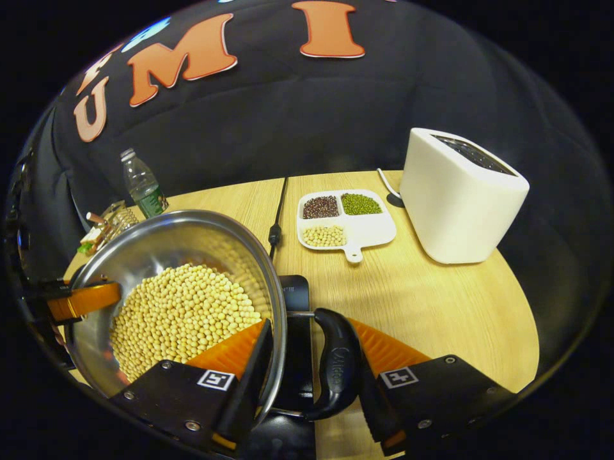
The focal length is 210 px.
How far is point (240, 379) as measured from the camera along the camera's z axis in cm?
6.2

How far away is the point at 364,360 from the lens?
81mm

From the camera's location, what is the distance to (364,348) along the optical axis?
0.09 meters

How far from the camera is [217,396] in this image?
4.4 centimetres

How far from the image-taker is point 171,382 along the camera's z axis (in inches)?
1.81

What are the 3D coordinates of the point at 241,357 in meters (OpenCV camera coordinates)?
(-0.032, 0.070, 0.081)

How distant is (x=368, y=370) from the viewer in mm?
72

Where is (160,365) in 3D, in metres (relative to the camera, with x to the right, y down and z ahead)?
(-0.064, 0.065, 0.055)

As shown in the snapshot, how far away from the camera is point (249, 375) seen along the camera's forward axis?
0.07m

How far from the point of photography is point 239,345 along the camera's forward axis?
9.3 cm

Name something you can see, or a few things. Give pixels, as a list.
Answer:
- black induction cooktop (293, 300)
